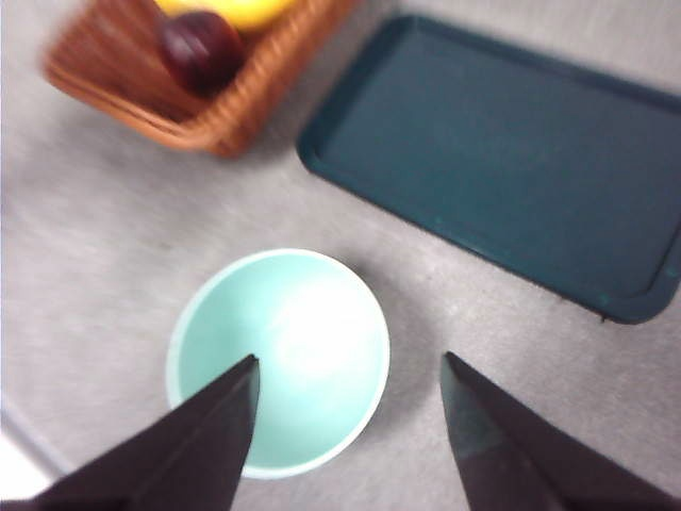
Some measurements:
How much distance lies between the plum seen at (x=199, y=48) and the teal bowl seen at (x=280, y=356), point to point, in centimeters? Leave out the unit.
23.1
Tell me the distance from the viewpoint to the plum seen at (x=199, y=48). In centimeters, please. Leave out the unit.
35.4
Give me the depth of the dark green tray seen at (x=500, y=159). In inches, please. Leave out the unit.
13.1
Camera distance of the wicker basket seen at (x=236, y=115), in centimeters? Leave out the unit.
32.1
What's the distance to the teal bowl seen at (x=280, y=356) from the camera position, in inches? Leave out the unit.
12.1
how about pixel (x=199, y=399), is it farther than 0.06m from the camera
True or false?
True.
